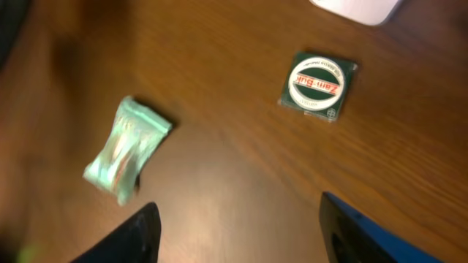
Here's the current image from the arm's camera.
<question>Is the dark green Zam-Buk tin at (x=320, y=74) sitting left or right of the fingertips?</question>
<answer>Right.</answer>
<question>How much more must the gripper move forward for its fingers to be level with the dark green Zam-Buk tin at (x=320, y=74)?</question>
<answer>18.3 cm.</answer>
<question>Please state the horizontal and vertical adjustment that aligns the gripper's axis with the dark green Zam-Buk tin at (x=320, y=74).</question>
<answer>9.3 cm to the right, 2.1 cm up.</answer>
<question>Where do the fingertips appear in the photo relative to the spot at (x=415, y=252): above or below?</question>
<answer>Above.</answer>
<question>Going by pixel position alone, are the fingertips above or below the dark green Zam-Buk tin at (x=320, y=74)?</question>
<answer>Below.</answer>
